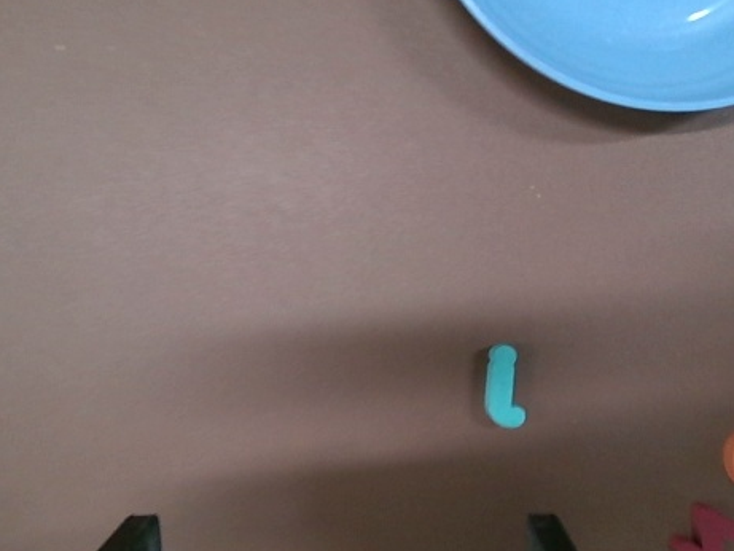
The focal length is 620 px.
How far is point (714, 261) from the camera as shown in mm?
253

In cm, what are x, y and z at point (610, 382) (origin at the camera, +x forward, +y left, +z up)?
(25.3, -10.2, -4.5)

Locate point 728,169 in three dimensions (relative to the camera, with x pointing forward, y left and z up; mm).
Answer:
(253, -151, 44)

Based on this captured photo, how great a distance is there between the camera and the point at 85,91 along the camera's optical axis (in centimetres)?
24.4

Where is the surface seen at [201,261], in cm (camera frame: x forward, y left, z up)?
(24.7, 6.6, 0.5)

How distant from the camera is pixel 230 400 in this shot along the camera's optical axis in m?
0.248

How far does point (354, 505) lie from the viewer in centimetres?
25.1

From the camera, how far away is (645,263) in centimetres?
25.2

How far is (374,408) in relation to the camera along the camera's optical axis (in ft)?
0.821

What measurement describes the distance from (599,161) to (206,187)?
0.159 m

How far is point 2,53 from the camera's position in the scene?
24.2 cm

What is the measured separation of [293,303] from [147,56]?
0.112 m

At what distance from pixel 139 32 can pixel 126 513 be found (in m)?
0.191

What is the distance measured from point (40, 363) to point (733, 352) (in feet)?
0.933

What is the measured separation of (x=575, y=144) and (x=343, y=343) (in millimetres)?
125

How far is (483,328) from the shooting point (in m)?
0.251

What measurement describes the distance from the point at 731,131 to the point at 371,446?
0.198m

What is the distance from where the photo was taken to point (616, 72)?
239 mm
